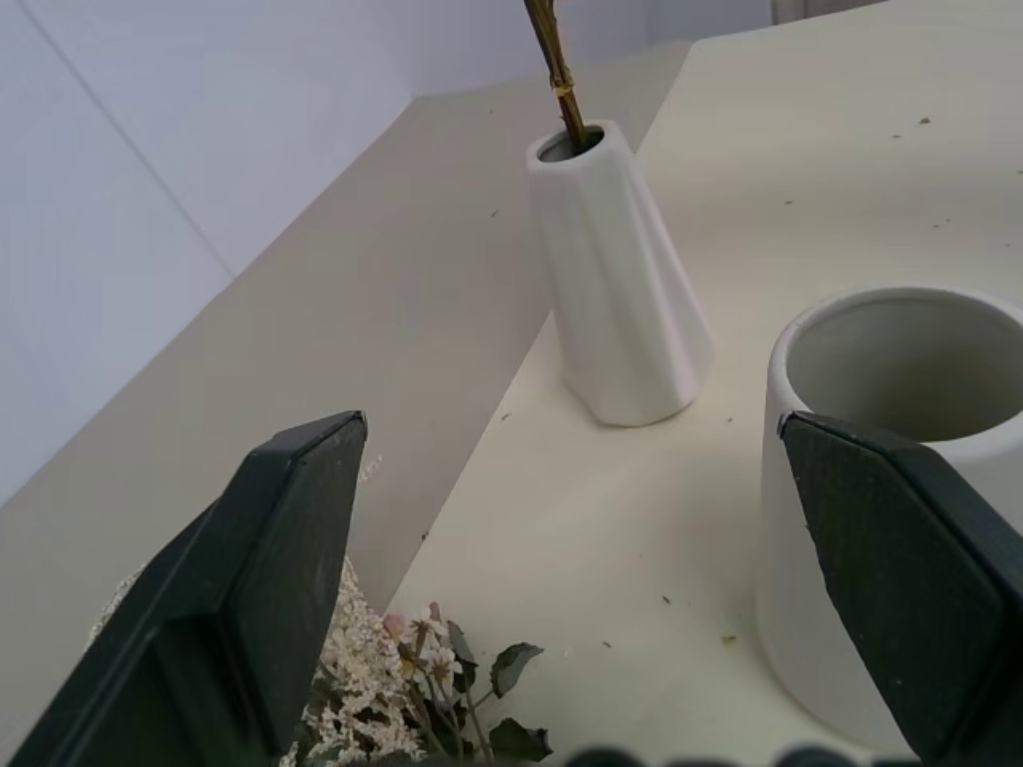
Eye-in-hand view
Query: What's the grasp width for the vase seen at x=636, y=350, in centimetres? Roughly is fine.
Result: 6 cm
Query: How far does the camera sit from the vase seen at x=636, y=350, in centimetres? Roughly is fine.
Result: The camera is 30 cm from the vase seen at x=636, y=350.
